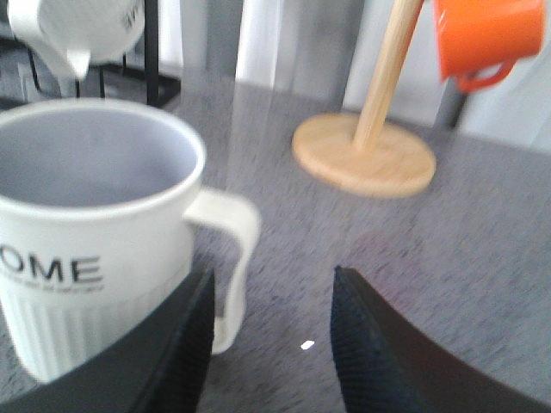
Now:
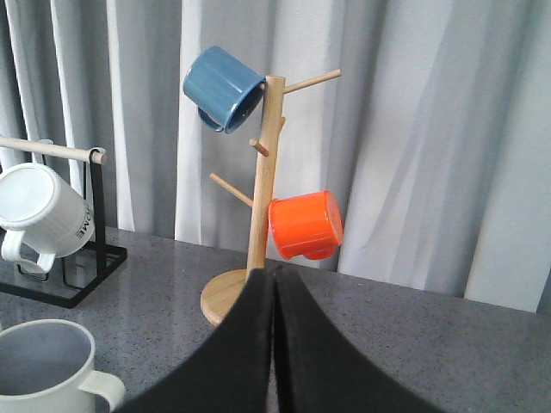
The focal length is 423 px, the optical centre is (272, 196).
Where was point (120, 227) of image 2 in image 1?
[165, 58]
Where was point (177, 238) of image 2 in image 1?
[240, 76]
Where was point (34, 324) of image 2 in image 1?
[81, 111]
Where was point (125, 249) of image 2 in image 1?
[177, 81]
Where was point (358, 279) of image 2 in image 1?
[491, 140]
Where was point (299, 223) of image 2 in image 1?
[482, 16]
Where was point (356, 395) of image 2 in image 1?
on the gripper
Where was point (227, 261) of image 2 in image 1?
[313, 108]
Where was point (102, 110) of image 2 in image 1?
out of view
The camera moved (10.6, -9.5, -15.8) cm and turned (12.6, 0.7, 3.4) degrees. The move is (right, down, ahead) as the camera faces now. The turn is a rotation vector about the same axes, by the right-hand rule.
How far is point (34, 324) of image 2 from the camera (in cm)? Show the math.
In image 1: (81, 111)
Lens distortion: small
With the camera's turn undone = (81, 111) rotated by (-12.6, -0.7, -3.4) degrees = (76, 216)
Parallax in y = 216 - 324 = -108 px
Pixels from centre = 216 - 196 = 20 px
Depth = (focal length * move down - pixels from centre * move ahead) / parallax = (423 * (-9.5) - 20 * (-15.8)) / (-108) = (-4018.5 - (-316)) / (-108) = -3702.5 / (-108) = 34.3 cm
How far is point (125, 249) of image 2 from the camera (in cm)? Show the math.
In image 1: (177, 81)
Lens distortion: small
With the camera's turn undone = (177, 81) rotated by (-12.6, -0.7, -3.4) degrees = (171, 182)
Parallax in y = 182 - 249 = -67 px
Pixels from centre = 182 - 196 = -14 px
Depth = (focal length * move down - pixels from centre * move ahead) / parallax = (423 * (-9.5) - (-14) * (-15.8)) / (-67) = (-4018.5 - 221.2) / (-67) = -4239.7 / (-67) = 63.3 cm
